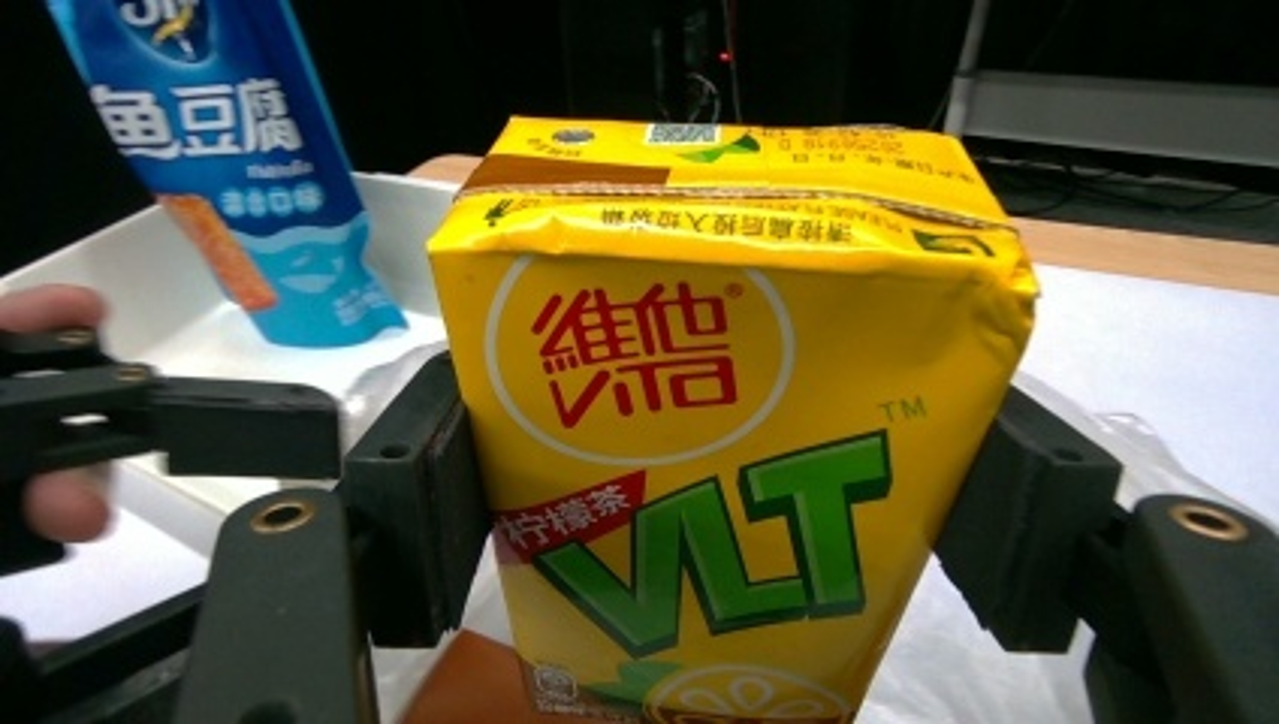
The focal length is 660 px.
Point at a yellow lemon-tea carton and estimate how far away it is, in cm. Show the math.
Position in the image: (725, 438)
Edges: (472, 420), (993, 420)
Size in pixels = 993 - 472 = 521 px
True size ≈ 5.9 cm
Depth = focal length · true size / size in pixels = 660 · 5.9 / 521 = 7.5 cm
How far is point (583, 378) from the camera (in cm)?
7.2
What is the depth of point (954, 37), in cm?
163.8
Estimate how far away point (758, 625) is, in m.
0.090
